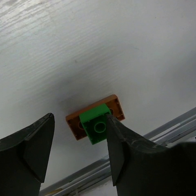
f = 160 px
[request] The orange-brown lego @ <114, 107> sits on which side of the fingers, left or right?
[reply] right
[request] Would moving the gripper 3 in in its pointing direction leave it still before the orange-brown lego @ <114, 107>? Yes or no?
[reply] No.
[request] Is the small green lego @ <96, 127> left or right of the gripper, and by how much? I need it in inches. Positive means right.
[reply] 0.7
